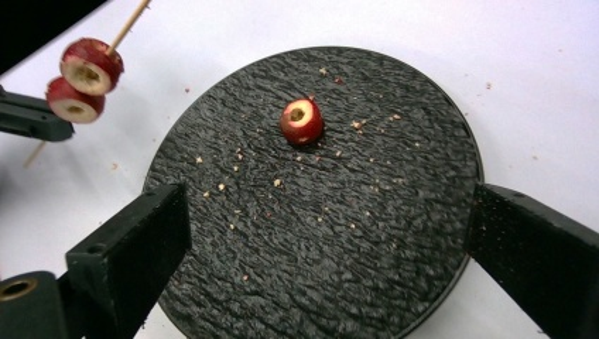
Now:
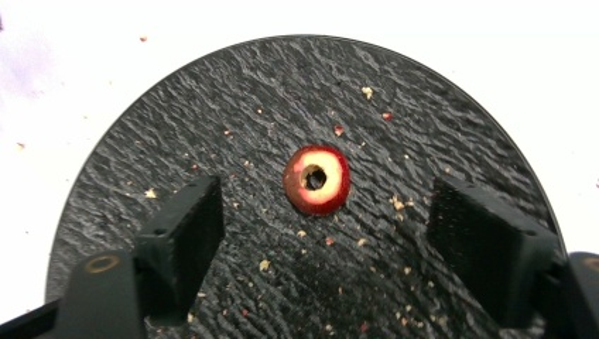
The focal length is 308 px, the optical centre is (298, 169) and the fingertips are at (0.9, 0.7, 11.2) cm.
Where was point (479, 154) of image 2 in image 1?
[397, 81]
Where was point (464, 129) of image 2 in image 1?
[384, 71]
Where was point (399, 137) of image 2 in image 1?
[348, 89]
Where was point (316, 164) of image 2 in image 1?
[297, 107]
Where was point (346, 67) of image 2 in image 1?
[308, 62]
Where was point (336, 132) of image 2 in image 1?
[309, 97]
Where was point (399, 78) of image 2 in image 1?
[339, 58]
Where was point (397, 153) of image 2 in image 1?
[350, 98]
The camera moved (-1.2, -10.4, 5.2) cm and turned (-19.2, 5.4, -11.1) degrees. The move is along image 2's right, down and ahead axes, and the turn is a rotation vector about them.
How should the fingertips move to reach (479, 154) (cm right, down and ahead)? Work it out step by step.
Same point in image 1: (397, 81)
Lens distortion: small
Corrected for the turn = (397, 81) rotated by (19.2, -5.4, 11.1) degrees = (406, -19)
Shift in y = -19 - 154 = -173 px
Pixels from centre = -19 - 169 = -188 px
Depth = (focal length * move down - pixels from centre * move ahead) / shift = (308 * (-10.4) - (-188) * 5.2) / (-173) = (-3203.2 - (-977.6)) / (-173) = -2225.6 / (-173) = 12.9 cm
Right of the camera = (x - centre x) * depth / focal length = (479 - 298) * 12.9 / 308 = 7.6 cm
Down from the camera = (y - centre y) * depth / focal length = (154 - 169) * 12.9 / 308 = -0.6 cm
Offset = (right, down, depth) - fingertips = (7.6, -0.6, 12.9) - (0.9, 0.7, 11.2) = (6.7, -1.3, 1.7) cm
Between the fingers? no
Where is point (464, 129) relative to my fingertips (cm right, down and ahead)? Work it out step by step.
Same point in image 1: (384, 71)
Lens distortion: small
Corrected for the turn = (384, 71) rotated by (19.2, -5.4, 11.1) degrees = (396, -36)
Shift in y = -36 - 129 = -165 px
Pixels from centre = -36 - 169 = -205 px
Depth = (focal length * move down - pixels from centre * move ahead) / shift = (308 * (-10.4) - (-205) * 5.2) / (-165) = (-3203.2 - (-1066)) / (-165) = -2137.2 / (-165) = 13.0 cm
Right of the camera = (x - centre x) * depth / focal length = (464 - 298) * 13.0 / 308 = 7.0 cm
Down from the camera = (y - centre y) * depth / focal length = (129 - 169) * 13.0 / 308 = -1.7 cm
Offset = (right, down, depth) - fingertips = (7.0, -1.7, 13.0) - (0.9, 0.7, 11.2) = (6.1, -2.4, 1.8) cm
Between the fingers? no
